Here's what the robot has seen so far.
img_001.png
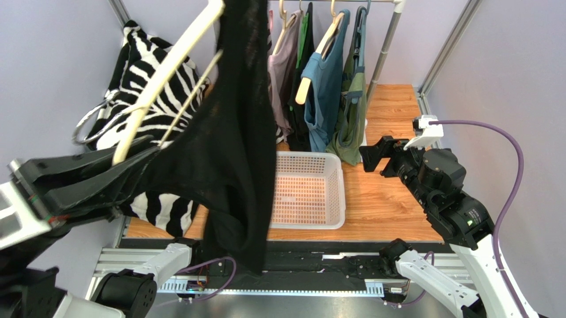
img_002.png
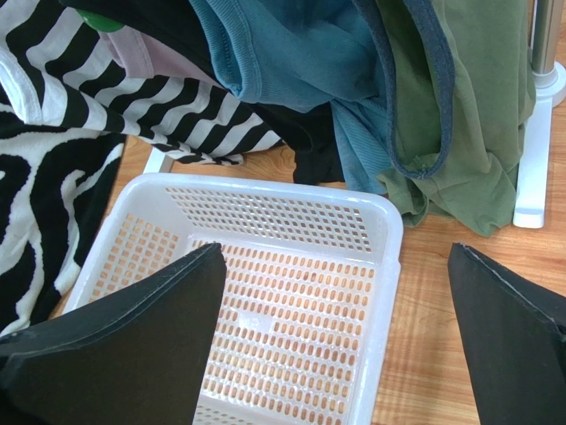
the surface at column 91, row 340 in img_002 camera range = 7.7 cm
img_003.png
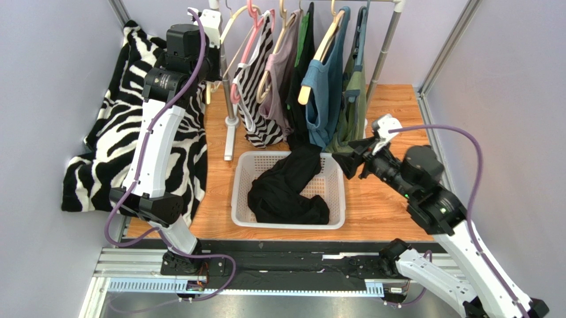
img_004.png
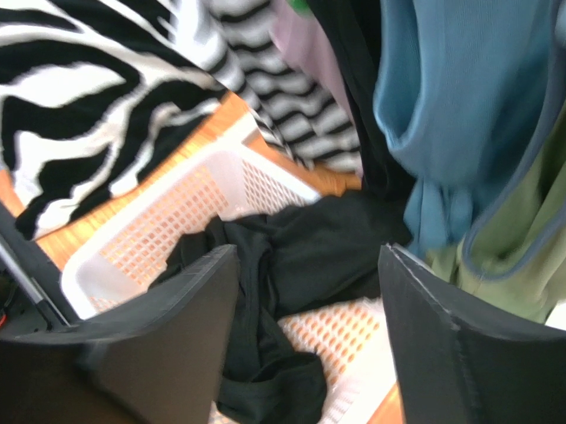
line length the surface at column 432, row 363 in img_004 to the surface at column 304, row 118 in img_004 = 44.2 cm
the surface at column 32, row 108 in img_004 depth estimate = 55.6 cm
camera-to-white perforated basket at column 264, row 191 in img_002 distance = 47.3 cm
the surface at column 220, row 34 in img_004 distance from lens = 35.8 cm
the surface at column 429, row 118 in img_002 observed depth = 36.1 cm
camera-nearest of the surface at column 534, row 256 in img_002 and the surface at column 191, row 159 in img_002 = The surface at column 534, row 256 in img_002
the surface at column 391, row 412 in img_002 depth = 43.3 cm
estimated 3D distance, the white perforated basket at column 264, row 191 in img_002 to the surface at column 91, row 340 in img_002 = 39.9 cm
